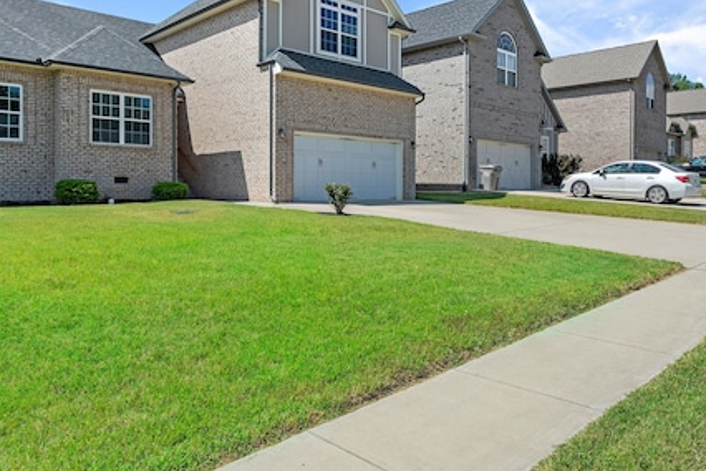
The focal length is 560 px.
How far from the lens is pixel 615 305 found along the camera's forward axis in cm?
689

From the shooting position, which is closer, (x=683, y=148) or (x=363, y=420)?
(x=363, y=420)

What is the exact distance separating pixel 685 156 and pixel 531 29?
28.3 m

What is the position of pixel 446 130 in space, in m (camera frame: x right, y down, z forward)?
(4.47, -5.04, 26.65)

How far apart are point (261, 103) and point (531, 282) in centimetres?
1287

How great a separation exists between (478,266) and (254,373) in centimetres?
477

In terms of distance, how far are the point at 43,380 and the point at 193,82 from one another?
668 inches

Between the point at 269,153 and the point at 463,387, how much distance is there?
1449 centimetres

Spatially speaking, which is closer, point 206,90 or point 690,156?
point 206,90

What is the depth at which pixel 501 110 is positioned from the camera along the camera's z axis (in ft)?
90.2

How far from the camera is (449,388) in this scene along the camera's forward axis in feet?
14.4

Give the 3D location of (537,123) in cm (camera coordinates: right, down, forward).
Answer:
(991, -602, 2995)

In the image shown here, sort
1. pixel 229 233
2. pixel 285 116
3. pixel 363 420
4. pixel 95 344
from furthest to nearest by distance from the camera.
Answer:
pixel 285 116 > pixel 229 233 > pixel 95 344 > pixel 363 420

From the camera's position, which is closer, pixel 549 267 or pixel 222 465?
pixel 222 465

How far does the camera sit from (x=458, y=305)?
638 cm

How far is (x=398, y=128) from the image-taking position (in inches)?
839

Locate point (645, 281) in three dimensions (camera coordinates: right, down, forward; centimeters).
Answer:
(421, 65, 814)

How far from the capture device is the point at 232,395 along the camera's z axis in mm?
4008

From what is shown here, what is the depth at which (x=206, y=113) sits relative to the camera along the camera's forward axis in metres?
20.6

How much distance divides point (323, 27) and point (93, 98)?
27.0 ft

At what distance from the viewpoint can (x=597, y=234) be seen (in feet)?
41.7

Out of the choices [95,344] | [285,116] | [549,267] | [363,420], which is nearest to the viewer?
[363,420]

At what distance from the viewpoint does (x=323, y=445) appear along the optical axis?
11.5ft
